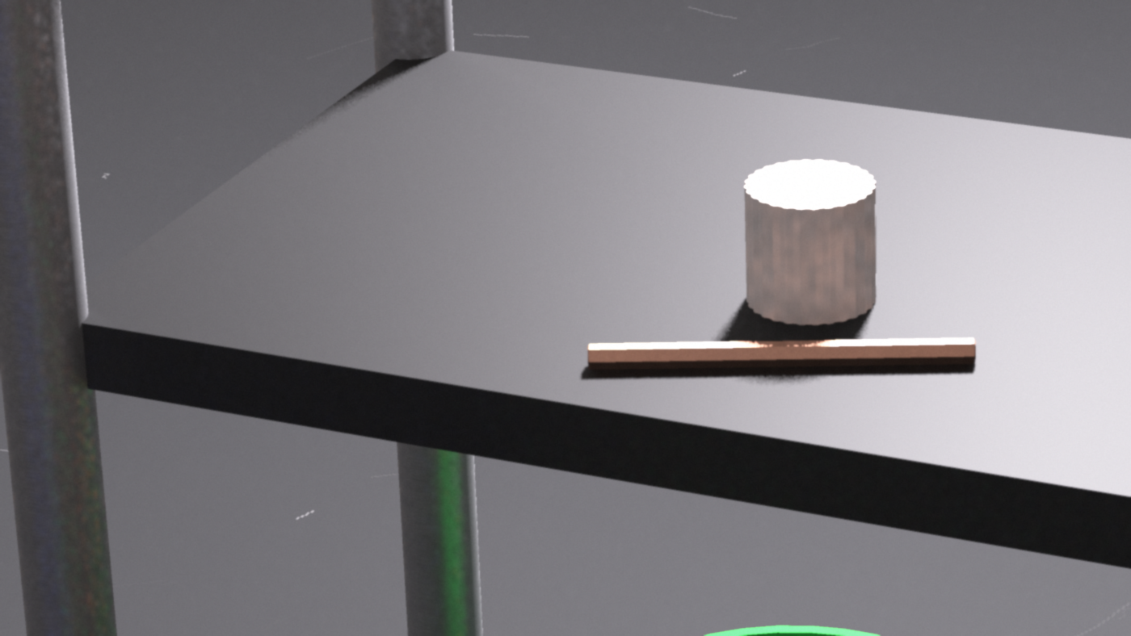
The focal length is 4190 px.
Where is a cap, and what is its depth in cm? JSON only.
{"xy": [810, 241], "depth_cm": 82.9}
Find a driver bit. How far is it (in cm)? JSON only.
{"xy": [781, 353], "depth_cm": 81.7}
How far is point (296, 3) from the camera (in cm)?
167.9
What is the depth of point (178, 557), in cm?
123.7
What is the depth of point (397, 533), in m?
1.25
